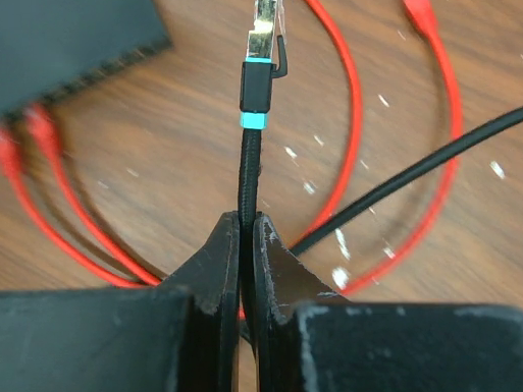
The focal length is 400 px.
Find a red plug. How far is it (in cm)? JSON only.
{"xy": [40, 122], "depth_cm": 25.7}
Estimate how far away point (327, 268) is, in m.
0.251
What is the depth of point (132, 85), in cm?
27.0
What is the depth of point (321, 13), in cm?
25.8
